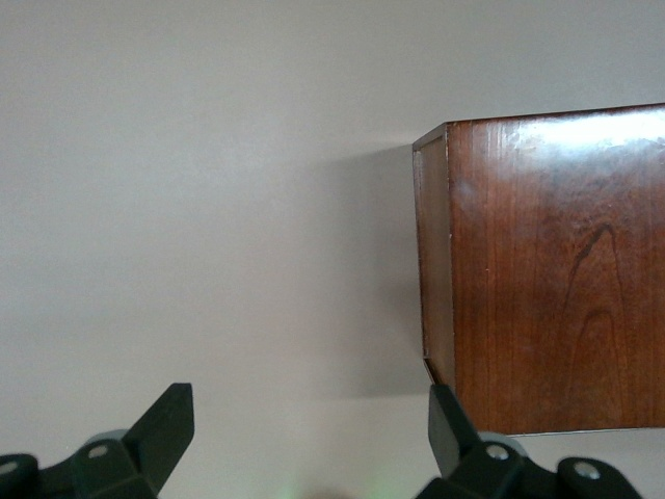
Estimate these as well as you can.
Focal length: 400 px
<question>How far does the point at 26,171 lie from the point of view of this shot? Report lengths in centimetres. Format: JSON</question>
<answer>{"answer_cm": 62.9}</answer>
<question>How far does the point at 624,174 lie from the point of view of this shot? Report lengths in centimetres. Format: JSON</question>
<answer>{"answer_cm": 39.7}</answer>
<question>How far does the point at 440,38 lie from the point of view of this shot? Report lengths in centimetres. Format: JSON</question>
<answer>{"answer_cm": 57.8}</answer>
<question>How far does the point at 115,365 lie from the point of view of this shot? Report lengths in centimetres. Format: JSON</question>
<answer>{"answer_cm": 67.9}</answer>
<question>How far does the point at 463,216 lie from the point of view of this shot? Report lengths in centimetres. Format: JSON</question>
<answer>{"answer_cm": 40.9}</answer>
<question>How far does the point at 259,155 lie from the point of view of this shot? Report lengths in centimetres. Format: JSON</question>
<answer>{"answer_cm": 61.6}</answer>
